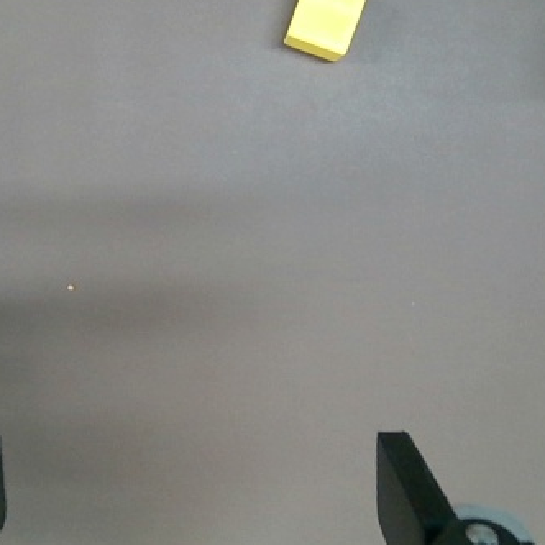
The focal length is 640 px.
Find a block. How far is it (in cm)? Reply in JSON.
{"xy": [327, 20], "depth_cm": 50.8}
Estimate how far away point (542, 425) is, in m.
0.594
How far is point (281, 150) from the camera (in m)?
0.569
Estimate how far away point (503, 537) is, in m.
0.102
